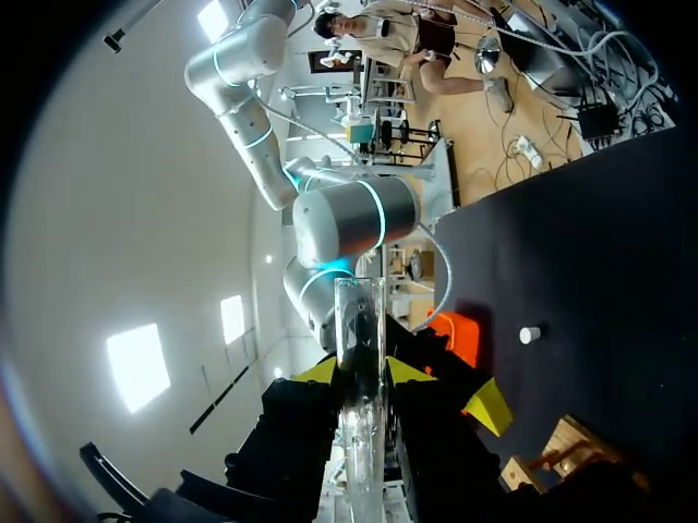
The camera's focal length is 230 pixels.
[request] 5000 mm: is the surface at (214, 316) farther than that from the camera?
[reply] No.
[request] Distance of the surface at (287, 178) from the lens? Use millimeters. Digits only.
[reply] 571
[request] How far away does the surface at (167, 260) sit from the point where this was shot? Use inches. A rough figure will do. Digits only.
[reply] 62
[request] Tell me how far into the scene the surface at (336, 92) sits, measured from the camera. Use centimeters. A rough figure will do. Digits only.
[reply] 373
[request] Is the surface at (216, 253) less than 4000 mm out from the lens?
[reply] Yes.
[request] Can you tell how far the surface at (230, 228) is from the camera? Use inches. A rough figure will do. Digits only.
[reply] 114
